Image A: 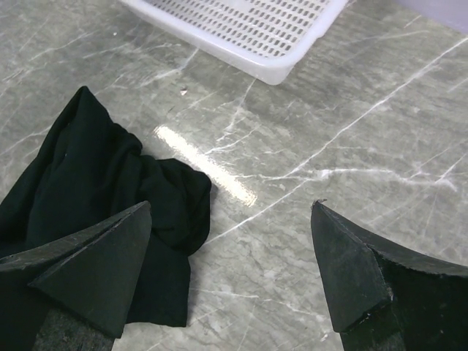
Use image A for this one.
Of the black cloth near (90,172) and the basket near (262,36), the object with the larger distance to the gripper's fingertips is the basket.
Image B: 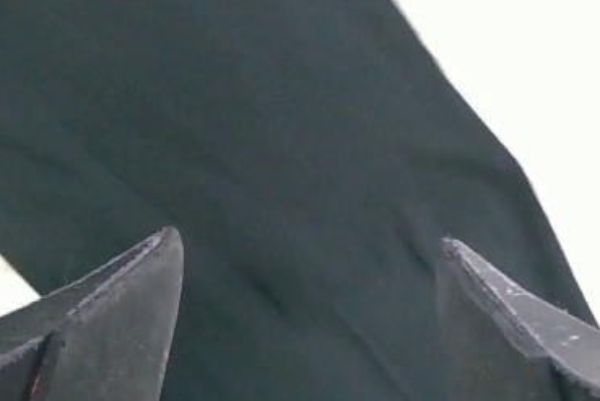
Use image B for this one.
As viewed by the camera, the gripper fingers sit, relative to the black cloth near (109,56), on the right.
